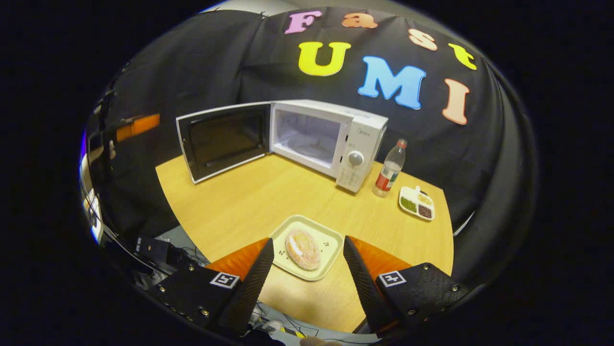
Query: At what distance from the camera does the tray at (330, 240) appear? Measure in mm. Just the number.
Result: 331
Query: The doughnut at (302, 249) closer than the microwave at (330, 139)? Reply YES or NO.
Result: YES.
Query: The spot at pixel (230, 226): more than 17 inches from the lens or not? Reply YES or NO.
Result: NO.
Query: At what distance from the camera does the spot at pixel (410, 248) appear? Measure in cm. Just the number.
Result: 30.7
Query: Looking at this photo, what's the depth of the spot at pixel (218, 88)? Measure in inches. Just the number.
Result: 32.4
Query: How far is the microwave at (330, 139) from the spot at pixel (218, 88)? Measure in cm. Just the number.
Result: 96.8
